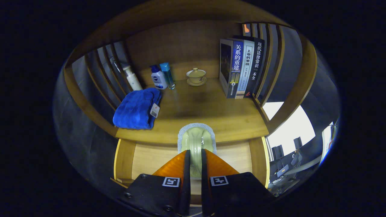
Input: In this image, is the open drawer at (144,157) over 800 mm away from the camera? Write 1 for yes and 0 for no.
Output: 0
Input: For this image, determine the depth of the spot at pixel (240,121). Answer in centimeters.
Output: 29.2 cm from the camera.
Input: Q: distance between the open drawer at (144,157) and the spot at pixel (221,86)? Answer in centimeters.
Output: Around 50.5 cm.
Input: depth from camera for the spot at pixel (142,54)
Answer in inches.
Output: Roughly 14.1 in.
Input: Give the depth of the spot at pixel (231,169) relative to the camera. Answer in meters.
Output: I'd say 0.080 m.
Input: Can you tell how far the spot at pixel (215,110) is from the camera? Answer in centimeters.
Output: Depth: 33.8 cm.
